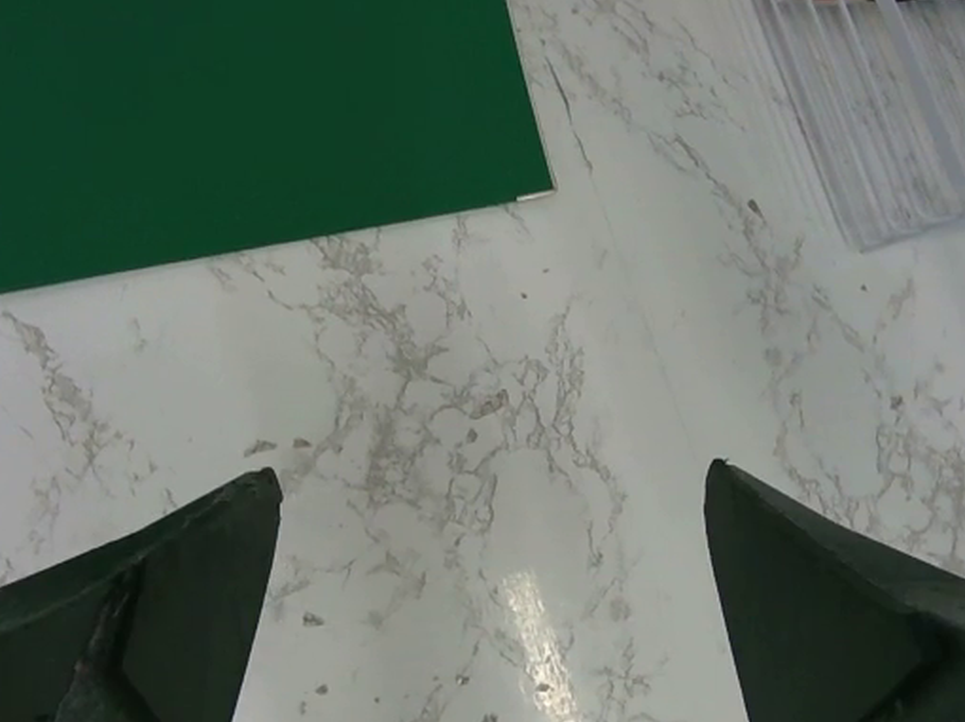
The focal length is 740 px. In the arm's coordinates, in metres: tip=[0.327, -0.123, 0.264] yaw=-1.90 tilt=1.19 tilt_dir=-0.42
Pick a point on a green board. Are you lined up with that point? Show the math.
Green board: pixel (152, 101)
Spot straight below the gripper: (379, 570)
Gap right in the picture ≈ -0.135 m
Gap up in the picture ≈ 0.239 m
Picture right, in the arm's axes = (cos(yaw), sin(yaw)) = (cos(-1.90), sin(-1.90)) = (-0.323, -0.946)
Picture up, in the arm's axes = (-sin(yaw), cos(yaw)) = (0.946, -0.323)
Move = gap right × picture right + gap up × picture up = -0.135 × (-0.323, -0.946) + 0.239 × (0.946, -0.323) = (0.270, 0.051) m
Goal = tip + move = (0.327, -0.123) + (0.270, 0.051) = (0.597, -0.072) m
Distance to move = √(0.270² + 0.051²) = 0.275 m
Lined up (within 0.02 m)? 0.275 ≥ 0.02, so no
